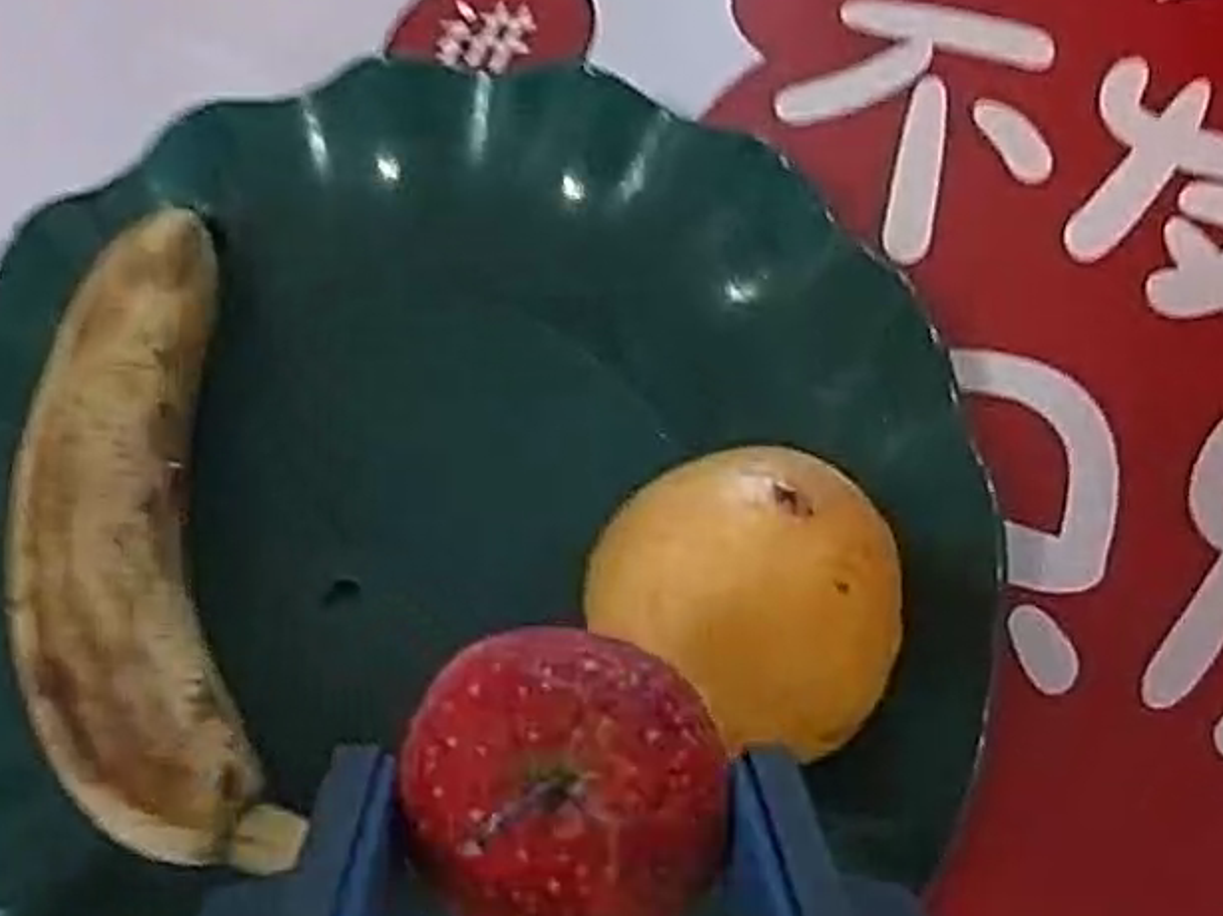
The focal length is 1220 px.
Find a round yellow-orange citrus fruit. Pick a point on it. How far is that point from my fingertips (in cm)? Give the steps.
Where the fingertips would meet: at (572, 800), depth ≈ 12.9 cm
Round yellow-orange citrus fruit: at (747, 590), depth ≈ 18.3 cm
Ahead = object depth - fingertip depth = 18.3 - 12.9 = 5.4 cm
Right of the fingertips ≈ 2.7 cm
Down from the fingertips ≈ -1.7 cm
Distance = sqrt(ahead^2 + right^2 + down^2) = sqrt(5.4^2 + 2.7^2 + (-1.7)^2) = 6.3 cm
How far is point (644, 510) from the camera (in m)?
0.193
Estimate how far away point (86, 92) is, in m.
0.324
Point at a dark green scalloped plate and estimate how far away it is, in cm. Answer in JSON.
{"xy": [558, 212], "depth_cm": 25.6}
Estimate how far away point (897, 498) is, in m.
0.216
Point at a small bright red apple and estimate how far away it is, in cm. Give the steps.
Pixel: (568, 789)
Opposite edges: (397, 788), (727, 805)
Size in the image = sqrt((727 - 397)^2 + (805 - 788)^2) = 330 px
Actual size ≈ 3.1 cm
Depth = focal length * actual size / size in the image = 1220 * 3.1 / 330 = 11.5 cm
